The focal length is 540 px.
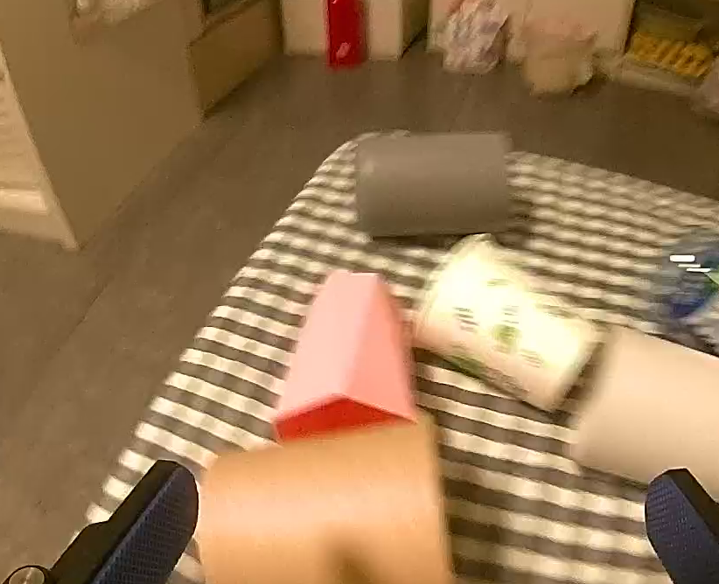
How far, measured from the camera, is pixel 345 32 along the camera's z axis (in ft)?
5.67

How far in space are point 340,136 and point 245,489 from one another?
1374 mm

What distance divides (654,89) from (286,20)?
1403 mm

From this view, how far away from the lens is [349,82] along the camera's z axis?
5.597ft

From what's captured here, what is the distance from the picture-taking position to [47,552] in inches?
27.40

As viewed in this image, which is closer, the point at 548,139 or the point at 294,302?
the point at 294,302

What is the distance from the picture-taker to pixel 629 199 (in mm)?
398

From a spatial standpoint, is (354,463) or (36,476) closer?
(354,463)

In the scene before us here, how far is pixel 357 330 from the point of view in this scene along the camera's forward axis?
248 mm

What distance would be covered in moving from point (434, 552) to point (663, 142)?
5.416 feet

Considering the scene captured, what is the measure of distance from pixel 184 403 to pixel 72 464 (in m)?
0.70

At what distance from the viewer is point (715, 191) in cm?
124.2

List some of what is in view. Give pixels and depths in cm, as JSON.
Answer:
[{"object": "grey cup", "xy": [433, 184], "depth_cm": 33.4}, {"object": "brown paper cup", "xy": [327, 530], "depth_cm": 16.4}]

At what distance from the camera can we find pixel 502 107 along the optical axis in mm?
1552

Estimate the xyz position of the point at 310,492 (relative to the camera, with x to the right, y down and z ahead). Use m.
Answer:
(-0.018, 0.067, 0.173)

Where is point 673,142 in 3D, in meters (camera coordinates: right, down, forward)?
(0.955, -0.476, 1.421)

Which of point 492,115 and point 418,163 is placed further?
point 492,115

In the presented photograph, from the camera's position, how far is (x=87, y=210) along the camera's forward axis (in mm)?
1205
